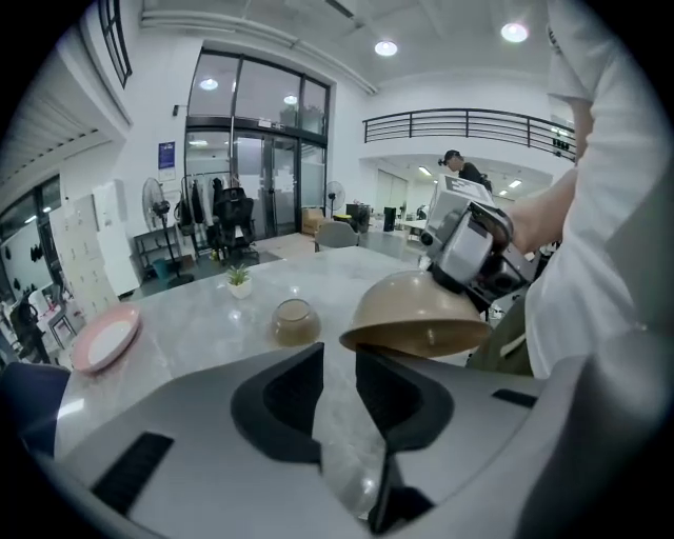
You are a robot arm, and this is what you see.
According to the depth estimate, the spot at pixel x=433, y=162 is 3.75m from the camera.
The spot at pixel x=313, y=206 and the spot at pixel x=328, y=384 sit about 4.79m from each other.
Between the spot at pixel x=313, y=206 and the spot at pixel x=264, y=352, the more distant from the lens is the spot at pixel x=313, y=206.
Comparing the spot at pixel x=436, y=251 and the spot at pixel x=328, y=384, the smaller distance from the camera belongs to the spot at pixel x=436, y=251.
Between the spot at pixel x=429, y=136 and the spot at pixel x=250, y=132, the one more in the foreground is the spot at pixel x=250, y=132.
